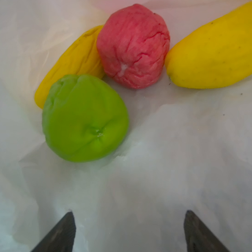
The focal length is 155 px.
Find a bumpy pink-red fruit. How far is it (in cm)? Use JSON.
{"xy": [133, 45], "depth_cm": 13.2}
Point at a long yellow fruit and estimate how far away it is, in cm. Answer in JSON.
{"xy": [245, 43], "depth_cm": 11.7}
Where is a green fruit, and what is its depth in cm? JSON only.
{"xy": [85, 118], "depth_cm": 12.1}
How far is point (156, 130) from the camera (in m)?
0.153
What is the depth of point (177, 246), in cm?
11.3
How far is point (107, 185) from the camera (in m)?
0.145
